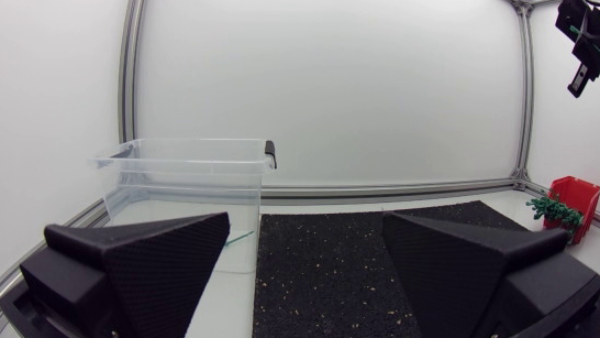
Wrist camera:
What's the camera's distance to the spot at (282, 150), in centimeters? 62.5
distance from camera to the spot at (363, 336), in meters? 0.221
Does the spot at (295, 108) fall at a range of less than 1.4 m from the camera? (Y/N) Y
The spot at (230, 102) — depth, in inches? 22.8
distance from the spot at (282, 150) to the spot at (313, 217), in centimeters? 19.8
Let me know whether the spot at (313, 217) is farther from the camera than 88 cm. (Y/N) N
